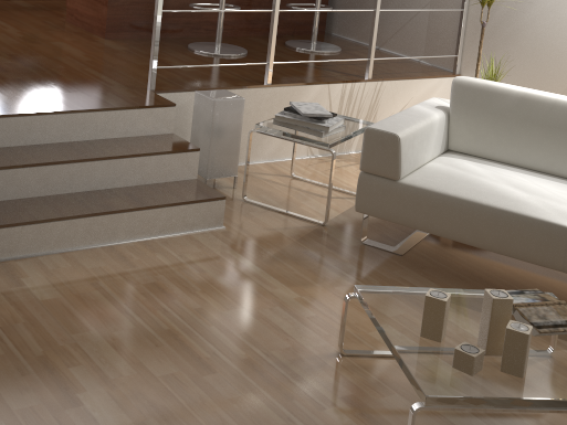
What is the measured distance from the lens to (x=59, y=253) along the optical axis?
4077 mm

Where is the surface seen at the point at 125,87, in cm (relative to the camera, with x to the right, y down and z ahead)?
(-81, -63, 497)

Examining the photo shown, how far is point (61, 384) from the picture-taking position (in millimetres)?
3177

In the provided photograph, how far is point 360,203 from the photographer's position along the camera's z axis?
4.41 metres

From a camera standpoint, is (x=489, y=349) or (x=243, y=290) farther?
(x=243, y=290)

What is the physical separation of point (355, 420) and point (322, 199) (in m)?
2.00

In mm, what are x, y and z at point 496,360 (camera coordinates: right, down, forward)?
(634, 424, 3180)

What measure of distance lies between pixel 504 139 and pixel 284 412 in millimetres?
2005

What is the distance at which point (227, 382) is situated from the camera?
3336 mm

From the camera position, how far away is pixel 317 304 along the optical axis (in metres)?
3.97

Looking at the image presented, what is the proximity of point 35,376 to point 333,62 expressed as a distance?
11.7 ft

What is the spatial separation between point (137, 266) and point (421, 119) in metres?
1.46

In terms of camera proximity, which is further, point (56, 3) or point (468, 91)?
point (56, 3)

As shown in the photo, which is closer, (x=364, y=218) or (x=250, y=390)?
(x=250, y=390)

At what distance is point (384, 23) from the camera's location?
22.4 ft

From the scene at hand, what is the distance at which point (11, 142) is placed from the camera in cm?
432

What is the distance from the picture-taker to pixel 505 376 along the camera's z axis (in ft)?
10.1

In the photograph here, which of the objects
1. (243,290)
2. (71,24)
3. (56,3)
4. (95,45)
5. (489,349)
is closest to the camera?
(489,349)

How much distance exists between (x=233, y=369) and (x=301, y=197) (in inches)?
71.2

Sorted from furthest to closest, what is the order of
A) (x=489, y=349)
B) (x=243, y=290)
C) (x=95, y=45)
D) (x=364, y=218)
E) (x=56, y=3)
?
(x=56, y=3), (x=95, y=45), (x=364, y=218), (x=243, y=290), (x=489, y=349)

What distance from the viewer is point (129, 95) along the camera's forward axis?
4.83 metres

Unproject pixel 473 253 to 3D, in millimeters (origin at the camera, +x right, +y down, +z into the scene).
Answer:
(860, 168, 4689)

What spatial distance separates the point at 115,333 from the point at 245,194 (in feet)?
5.15
